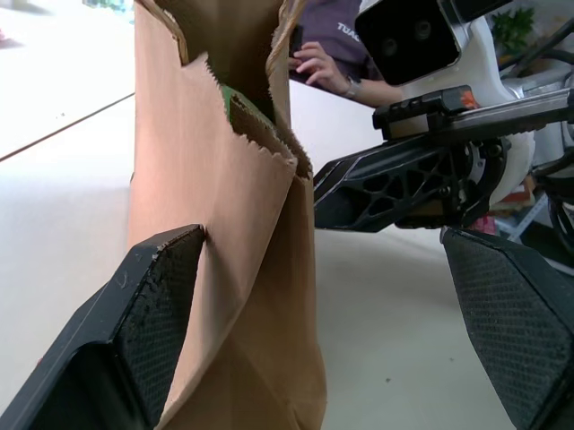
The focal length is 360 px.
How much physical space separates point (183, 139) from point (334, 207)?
53 mm

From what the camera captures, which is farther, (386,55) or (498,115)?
(386,55)

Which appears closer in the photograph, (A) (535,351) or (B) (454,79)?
(A) (535,351)

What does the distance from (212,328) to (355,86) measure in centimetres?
91.5

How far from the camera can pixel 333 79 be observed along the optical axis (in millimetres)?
883

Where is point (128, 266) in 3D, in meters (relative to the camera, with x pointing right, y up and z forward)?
(-0.031, -0.010, 0.069)

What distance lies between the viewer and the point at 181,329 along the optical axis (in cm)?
8.0

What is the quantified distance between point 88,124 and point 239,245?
0.310 m

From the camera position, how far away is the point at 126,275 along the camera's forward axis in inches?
2.61

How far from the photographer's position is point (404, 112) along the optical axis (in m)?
0.155

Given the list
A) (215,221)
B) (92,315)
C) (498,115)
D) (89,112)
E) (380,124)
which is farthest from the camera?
(89,112)

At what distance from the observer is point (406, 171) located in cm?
13.1

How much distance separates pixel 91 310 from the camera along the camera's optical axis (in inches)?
2.39

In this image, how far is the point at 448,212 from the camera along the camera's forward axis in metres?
0.158

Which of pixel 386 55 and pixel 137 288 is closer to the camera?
pixel 137 288

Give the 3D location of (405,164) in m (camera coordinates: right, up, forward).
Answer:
(0.043, 0.019, 0.129)

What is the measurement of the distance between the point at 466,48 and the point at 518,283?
0.437 ft

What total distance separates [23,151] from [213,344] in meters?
0.263

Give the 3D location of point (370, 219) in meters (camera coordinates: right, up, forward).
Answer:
(0.030, -0.002, 0.126)

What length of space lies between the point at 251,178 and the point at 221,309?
0.039m

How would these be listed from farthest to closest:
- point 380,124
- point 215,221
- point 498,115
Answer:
point 380,124 > point 498,115 > point 215,221

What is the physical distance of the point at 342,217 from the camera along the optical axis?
119 mm

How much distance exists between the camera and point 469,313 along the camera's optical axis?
0.087 m
